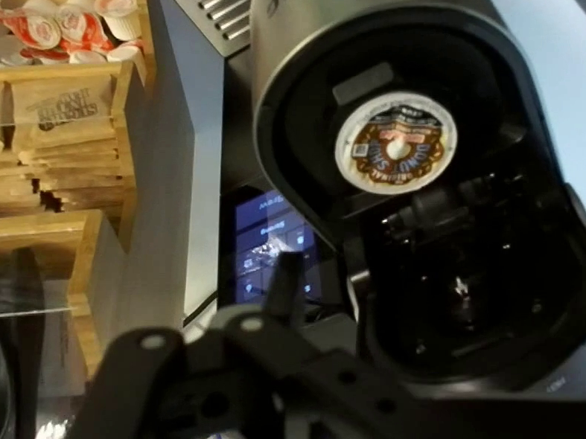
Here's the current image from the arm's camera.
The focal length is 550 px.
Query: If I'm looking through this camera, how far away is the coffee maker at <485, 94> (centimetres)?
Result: About 22.2 cm
